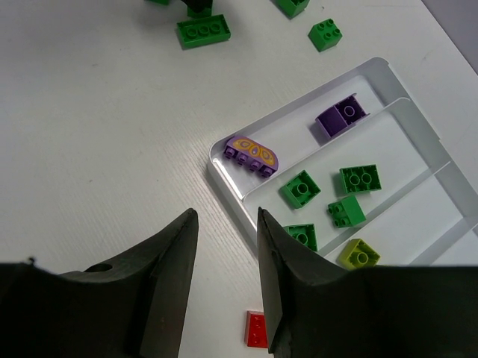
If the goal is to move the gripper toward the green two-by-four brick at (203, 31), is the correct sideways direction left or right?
left
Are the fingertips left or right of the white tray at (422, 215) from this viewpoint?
left
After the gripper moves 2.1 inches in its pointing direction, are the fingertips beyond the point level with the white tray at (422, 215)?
no
